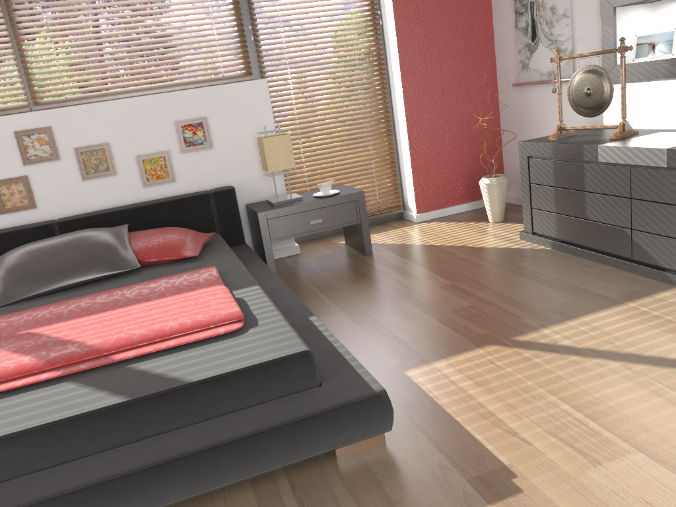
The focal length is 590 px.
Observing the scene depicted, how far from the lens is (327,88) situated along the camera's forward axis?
4241 millimetres

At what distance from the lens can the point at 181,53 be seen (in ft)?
12.8

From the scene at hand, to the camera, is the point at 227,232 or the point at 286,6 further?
the point at 286,6

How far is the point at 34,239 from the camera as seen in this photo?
134 inches

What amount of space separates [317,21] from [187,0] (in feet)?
2.93

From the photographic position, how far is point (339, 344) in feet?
6.86

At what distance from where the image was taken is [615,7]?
10.8 ft

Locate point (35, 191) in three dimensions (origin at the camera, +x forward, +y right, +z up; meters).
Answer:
(3.52, -1.82, 0.37)

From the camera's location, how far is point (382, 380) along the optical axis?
218 centimetres

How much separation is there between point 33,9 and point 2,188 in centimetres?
114

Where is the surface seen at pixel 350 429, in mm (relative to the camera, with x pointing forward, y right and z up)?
(1707, 38, -513)

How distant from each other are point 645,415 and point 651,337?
0.55 meters

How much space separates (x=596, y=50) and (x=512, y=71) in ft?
2.76

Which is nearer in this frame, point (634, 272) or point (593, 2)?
point (634, 272)

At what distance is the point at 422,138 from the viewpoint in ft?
14.4

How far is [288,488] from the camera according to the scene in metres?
1.65

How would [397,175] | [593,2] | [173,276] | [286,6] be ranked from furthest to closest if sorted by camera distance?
[397,175] → [286,6] → [593,2] → [173,276]

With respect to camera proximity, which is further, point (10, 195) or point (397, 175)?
point (397, 175)

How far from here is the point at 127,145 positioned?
363 cm

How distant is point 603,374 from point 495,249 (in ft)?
5.30

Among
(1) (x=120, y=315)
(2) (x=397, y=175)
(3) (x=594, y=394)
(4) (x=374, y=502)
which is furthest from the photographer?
(2) (x=397, y=175)

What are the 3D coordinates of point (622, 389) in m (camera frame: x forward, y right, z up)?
(1.89, 0.92, -0.44)

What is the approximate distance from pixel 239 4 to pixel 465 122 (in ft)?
6.06
